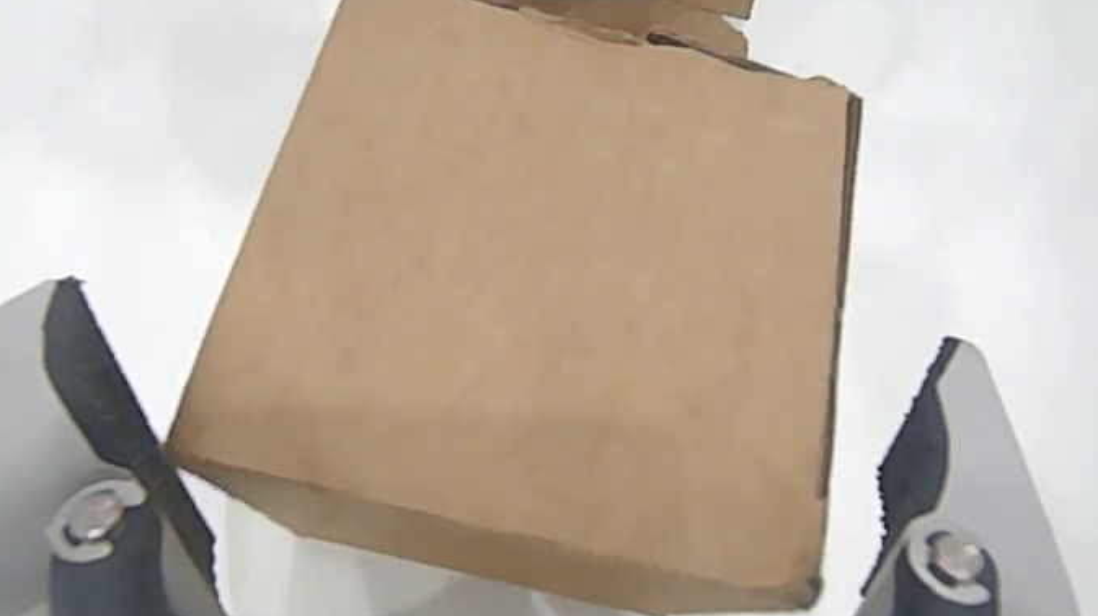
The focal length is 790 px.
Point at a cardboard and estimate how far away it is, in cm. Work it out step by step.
Position in the image: (522, 328)
Endpoints: (250, 230), (835, 374)
Apparent size = sqrt((835 - 250)**2 + (374 - 230)**2) = 602 px
Physical size ~ 7.9 cm
Depth = focal length * physical size / apparent size = 790 * 7.9 / 602 = 10.4 cm
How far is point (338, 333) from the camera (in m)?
0.096
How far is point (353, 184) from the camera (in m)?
0.105
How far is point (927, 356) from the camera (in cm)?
19.3
